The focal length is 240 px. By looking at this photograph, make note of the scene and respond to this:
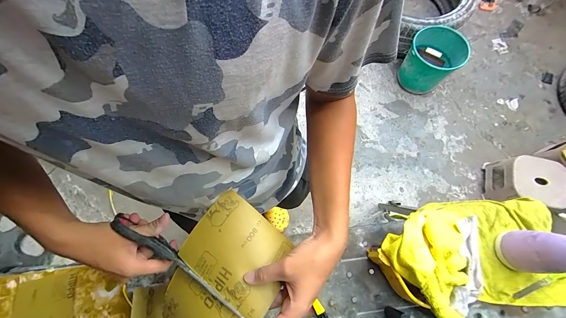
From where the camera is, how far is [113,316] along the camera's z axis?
527 mm

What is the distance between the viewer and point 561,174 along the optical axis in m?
1.056

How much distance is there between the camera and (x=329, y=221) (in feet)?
0.978

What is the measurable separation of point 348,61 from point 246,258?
0.877 ft

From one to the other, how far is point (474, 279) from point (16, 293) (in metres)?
1.015

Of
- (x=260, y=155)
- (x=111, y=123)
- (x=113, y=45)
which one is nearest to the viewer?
(x=113, y=45)

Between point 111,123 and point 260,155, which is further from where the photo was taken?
point 260,155

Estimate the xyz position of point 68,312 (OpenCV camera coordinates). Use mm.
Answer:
(-468, 337, 525)

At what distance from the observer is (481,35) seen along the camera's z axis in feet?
4.819

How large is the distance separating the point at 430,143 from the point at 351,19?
1.344 metres

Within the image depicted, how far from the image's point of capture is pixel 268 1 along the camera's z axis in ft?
0.479

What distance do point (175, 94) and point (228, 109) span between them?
0.133 feet

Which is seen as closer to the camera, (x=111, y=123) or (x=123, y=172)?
(x=111, y=123)

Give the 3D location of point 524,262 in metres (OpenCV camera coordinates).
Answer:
(0.483, 0.207, 0.480)

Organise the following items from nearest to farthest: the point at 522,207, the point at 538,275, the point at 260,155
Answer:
the point at 260,155
the point at 538,275
the point at 522,207

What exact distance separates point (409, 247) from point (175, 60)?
48.8 cm

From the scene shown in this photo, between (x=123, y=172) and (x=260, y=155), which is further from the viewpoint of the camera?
(x=260, y=155)

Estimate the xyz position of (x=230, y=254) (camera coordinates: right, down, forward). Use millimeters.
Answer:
(-69, 125, 316)

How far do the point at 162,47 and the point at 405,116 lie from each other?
1.449 meters

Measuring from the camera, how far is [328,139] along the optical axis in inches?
13.11

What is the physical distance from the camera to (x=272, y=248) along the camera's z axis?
13.07 inches

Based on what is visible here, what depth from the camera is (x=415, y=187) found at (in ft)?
4.132

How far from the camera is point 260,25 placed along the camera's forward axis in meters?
0.152
